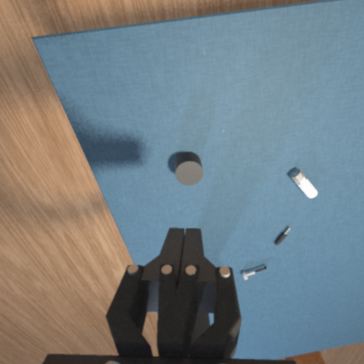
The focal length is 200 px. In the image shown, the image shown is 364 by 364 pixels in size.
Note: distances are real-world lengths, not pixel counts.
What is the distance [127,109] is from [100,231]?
3.626 ft

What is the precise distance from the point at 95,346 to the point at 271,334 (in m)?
1.977

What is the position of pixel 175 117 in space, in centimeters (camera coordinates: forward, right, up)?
(21.7, -0.6, 7.0)

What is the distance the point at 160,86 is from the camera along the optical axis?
0.200 meters

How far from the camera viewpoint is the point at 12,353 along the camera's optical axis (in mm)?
1874

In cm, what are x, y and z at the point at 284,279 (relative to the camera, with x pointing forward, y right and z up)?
(38.7, 20.3, -18.8)

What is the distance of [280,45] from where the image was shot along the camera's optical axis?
18.1 centimetres

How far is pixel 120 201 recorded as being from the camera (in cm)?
27.3

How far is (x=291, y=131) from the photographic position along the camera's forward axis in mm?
227

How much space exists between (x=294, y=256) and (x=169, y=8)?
0.819 metres

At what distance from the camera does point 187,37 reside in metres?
0.178

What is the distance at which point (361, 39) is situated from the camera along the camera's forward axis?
17.8cm

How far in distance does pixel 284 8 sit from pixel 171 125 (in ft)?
0.485

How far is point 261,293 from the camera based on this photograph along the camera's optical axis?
1.344ft

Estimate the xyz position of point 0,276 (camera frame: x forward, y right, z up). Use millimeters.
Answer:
(1349, -1068, -553)

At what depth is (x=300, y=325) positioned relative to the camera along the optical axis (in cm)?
50.1
